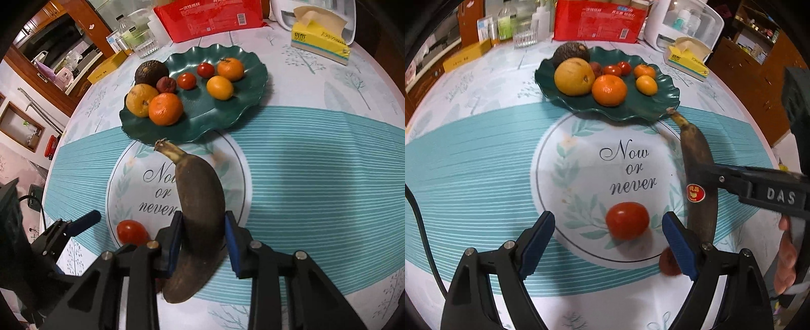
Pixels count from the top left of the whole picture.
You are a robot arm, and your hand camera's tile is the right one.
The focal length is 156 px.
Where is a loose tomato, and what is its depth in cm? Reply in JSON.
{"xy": [627, 220], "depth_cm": 11.3}
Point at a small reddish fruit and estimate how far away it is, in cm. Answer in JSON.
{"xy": [668, 262], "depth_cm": 11.6}
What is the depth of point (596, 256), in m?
0.120
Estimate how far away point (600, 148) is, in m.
0.170
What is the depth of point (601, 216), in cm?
13.7
